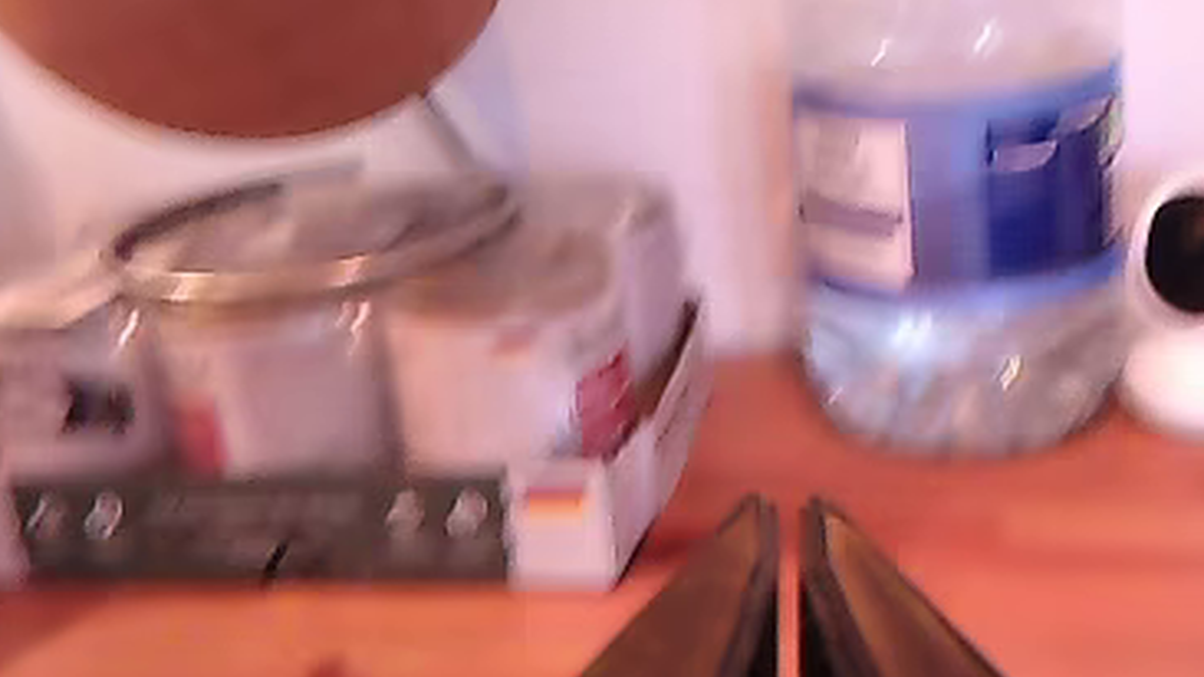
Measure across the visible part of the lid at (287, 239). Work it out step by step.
True span ≈ 17.9 cm
Edge pixels: (114, 262), (515, 209)
Apparent span = sqrt((515 - 114)^2 + (262 - 209)^2) = 404 px
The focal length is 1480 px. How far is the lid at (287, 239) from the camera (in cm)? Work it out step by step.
Distance from the camera = focal length * true span / apparent span = 1480 * 17.9 / 404 = 65.6 cm
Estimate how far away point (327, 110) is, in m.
0.65
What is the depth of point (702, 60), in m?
0.75
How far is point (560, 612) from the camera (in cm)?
59.0
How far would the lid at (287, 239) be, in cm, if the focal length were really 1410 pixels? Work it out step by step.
Distance from the camera = focal length * true span / apparent span = 1410 * 17.9 / 404 = 62.5 cm
